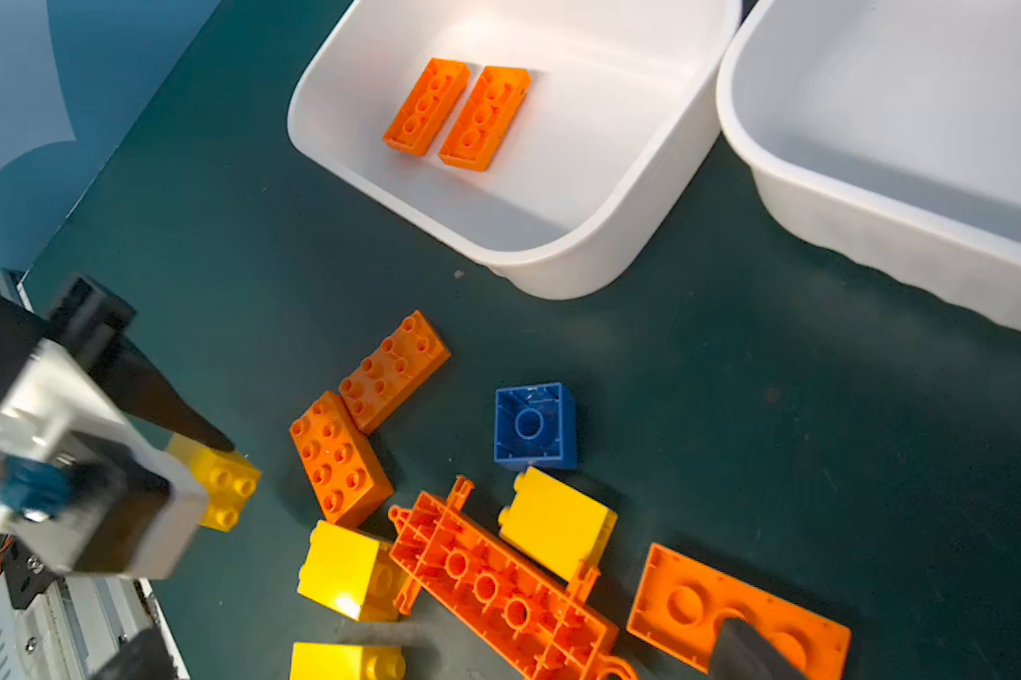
Prompt: From the camera's view, which side of the orange brick at (349,481) should you push, left or right, to slide it away from the blue brick at (532,411)?
Response: right

Prompt: Would tapping the orange brick at (349,481) from the right move it closer to the middle of the image?
Response: no

